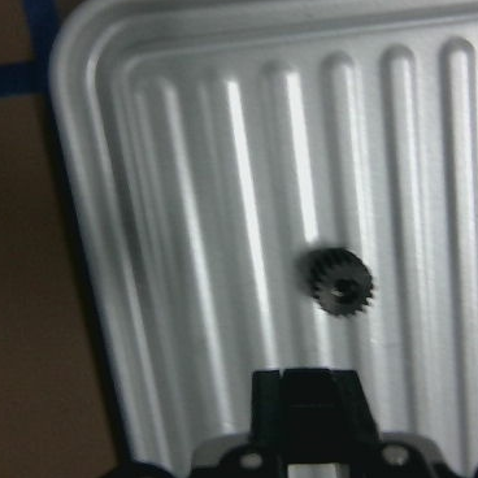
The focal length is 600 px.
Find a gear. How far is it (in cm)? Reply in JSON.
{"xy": [340, 282], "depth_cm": 20.7}
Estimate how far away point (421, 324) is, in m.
0.224
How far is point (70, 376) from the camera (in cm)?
21.9
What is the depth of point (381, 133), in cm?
20.6
